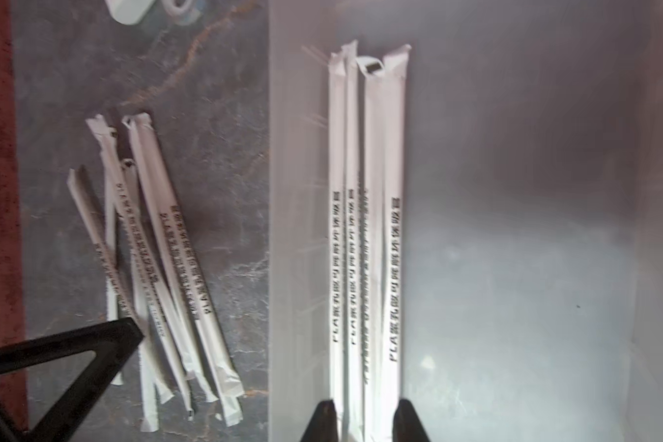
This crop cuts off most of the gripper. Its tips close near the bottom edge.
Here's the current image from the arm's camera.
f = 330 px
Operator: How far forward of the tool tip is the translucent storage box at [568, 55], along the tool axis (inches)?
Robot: 4.6 inches more.
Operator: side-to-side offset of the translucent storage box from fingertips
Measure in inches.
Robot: Estimate: 3.9 inches right.
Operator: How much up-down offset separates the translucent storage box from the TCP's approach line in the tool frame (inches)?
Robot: A correction of 3.5 inches up.
